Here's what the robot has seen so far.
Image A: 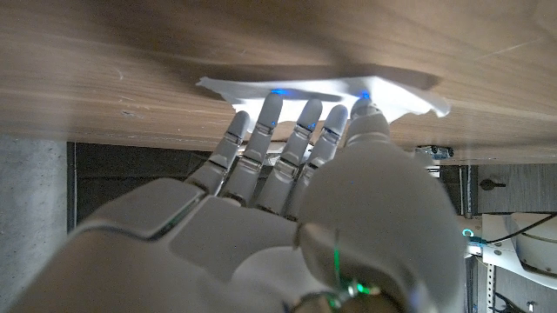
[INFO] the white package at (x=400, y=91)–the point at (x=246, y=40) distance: 0.11 m
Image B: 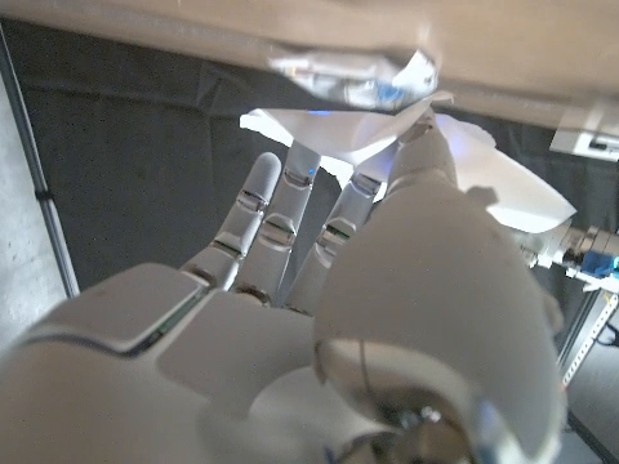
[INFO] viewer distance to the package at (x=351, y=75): 0.31 m
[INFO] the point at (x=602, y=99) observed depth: 0.31 m
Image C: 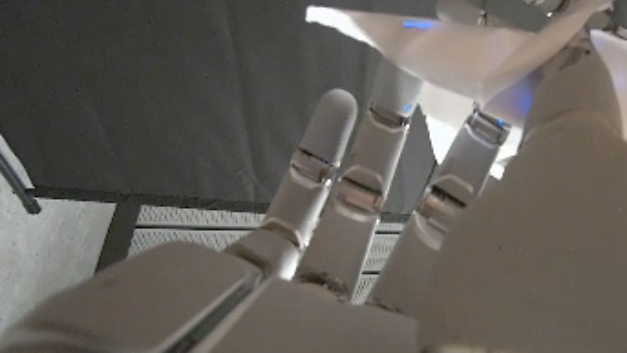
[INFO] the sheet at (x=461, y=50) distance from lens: 0.12 m
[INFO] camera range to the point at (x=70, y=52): 0.73 m
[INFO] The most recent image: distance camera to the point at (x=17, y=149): 0.87 m
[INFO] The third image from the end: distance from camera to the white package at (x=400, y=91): 0.13 m
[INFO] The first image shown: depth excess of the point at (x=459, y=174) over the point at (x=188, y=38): 0.83 m
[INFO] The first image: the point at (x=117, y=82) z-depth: 0.15 m
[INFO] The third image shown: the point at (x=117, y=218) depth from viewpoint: 1.71 m
